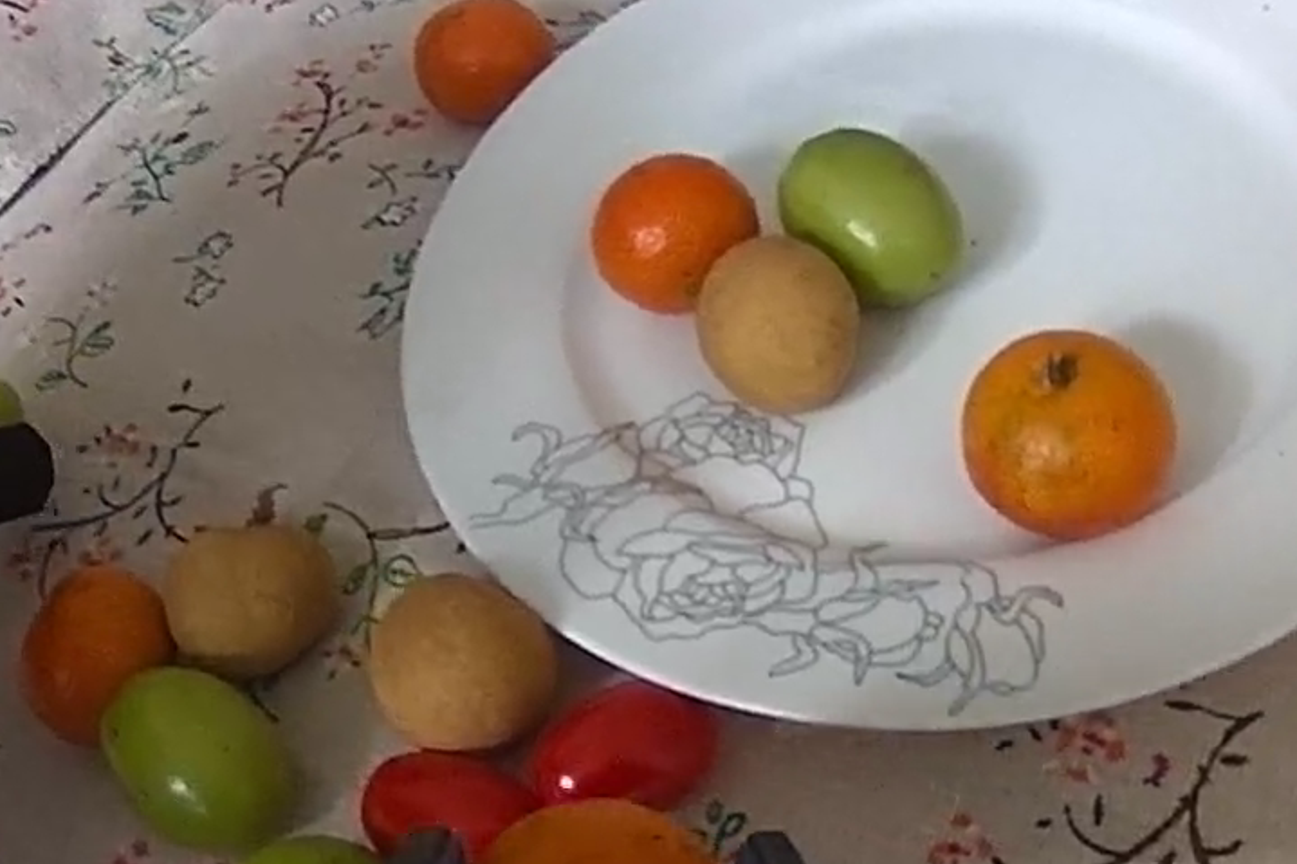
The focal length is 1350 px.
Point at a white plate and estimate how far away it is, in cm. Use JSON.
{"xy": [1186, 150], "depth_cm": 22.8}
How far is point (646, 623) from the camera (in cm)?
19.9
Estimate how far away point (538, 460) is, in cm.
22.8
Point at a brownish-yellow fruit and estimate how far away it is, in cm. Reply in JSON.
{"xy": [464, 664], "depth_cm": 19.6}
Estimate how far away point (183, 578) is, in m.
0.225
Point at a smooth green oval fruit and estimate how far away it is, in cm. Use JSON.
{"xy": [864, 199], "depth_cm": 21.5}
